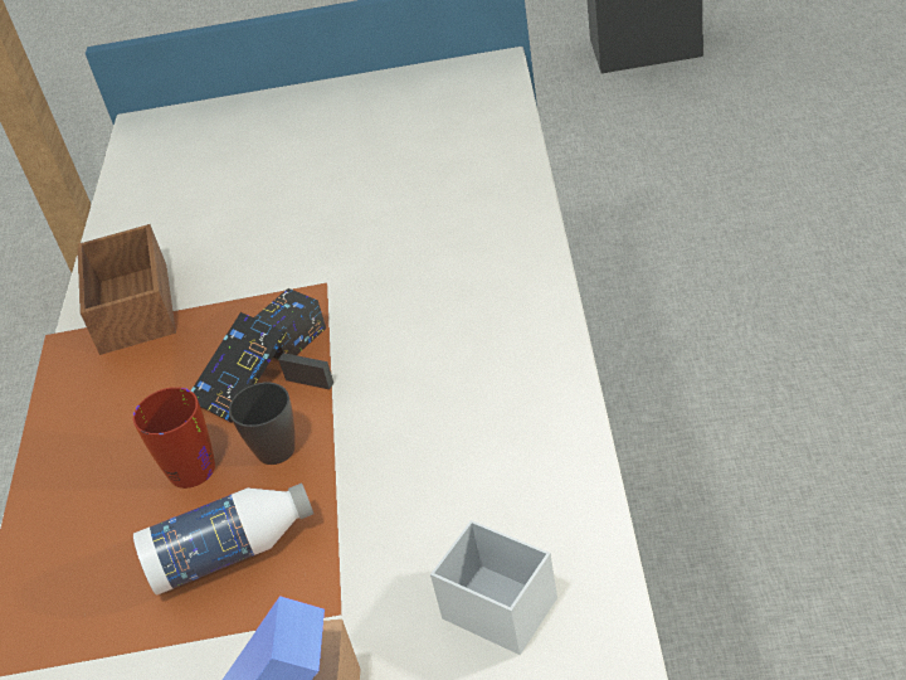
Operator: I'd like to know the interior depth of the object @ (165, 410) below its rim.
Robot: About 7.7 centimeters
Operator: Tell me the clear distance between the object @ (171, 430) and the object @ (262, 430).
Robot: About 2.5 centimeters
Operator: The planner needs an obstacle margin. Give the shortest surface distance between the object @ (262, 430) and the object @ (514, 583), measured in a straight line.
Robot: About 22.7 centimeters
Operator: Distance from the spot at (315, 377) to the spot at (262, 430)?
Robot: About 12.2 centimeters
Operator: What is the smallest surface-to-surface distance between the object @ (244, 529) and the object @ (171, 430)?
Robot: About 6.3 centimeters
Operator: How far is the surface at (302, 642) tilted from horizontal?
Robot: About 36°
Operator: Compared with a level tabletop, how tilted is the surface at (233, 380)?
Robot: About 24°
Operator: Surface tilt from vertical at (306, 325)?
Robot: About 0°
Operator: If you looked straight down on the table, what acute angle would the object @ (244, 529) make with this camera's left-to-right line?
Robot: About 22°
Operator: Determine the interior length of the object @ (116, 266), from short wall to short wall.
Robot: About 12.3 centimeters
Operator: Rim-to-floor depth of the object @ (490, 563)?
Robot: About 5.9 centimeters
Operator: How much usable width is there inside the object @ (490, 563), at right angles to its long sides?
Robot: About 5.7 centimeters
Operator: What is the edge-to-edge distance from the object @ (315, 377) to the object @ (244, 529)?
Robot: About 15.4 centimeters
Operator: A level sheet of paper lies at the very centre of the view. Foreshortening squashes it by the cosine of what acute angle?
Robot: About 49°
